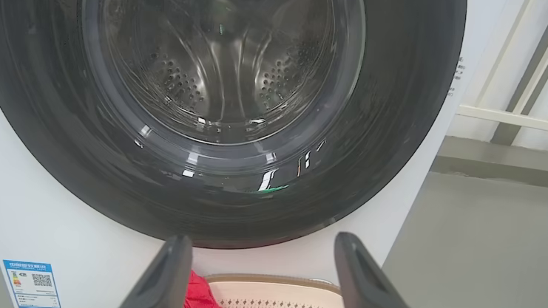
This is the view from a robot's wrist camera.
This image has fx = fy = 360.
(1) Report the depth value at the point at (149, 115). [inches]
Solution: 18.7
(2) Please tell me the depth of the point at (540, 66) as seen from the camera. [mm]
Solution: 1545
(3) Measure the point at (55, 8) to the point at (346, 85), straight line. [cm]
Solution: 32.3
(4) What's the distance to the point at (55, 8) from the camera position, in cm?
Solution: 37.8
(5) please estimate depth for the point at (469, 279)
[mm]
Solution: 903
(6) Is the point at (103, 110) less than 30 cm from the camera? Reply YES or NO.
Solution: NO
